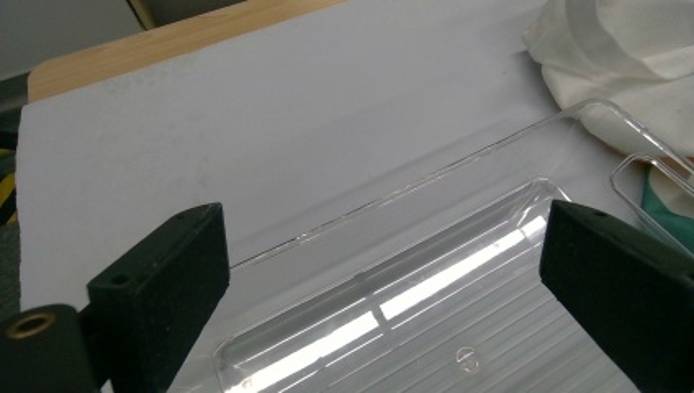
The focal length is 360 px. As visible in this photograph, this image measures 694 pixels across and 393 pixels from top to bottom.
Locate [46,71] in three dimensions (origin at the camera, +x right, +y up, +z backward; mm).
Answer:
(-318, 133, -373)

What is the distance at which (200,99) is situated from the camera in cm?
31.7

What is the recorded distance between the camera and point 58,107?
0.317m

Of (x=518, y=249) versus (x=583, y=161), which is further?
(x=583, y=161)

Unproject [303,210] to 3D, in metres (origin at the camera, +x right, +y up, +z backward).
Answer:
(-0.031, -0.010, -0.254)

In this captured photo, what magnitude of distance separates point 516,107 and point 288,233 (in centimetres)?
21.6

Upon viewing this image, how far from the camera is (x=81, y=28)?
3.697ft

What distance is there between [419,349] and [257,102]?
0.775 ft

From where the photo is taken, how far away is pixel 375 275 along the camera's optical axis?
8.87 inches

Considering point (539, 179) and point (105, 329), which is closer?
point (105, 329)

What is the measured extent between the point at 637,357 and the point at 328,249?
18.2 centimetres

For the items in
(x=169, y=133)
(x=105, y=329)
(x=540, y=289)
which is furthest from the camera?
(x=169, y=133)

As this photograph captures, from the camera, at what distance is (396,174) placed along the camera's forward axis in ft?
0.876

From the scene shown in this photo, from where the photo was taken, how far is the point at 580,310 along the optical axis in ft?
0.269

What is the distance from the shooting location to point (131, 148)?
290 millimetres

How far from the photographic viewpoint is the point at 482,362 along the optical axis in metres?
0.197

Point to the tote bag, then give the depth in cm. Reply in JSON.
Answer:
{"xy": [622, 66], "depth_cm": 25.9}

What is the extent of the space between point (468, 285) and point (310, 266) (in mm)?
101
